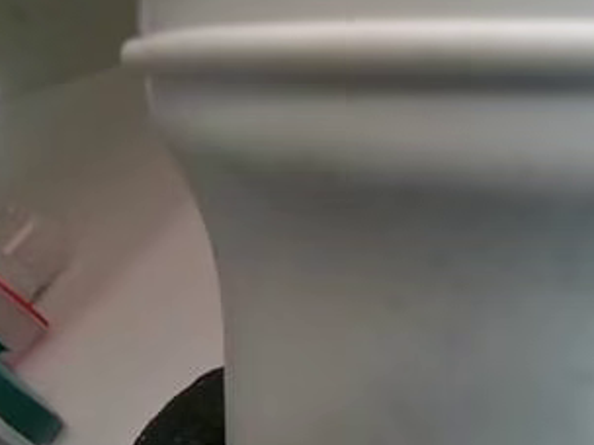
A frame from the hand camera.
Input: depth of pixel (x=225, y=32)
(a) 6.3 centimetres (b) 2.6 centimetres (c) 9.7 centimetres (d) 4.1 centimetres
Output: a
Input: Checking: how far is pixel (x=225, y=32) from pixel (x=22, y=444)?
(a) 89.4 centimetres (b) 135.6 centimetres
Output: a
Input: What distance separates pixel (x=553, y=65) from the camera?
(a) 3.1 centimetres (b) 5.4 centimetres
Output: b
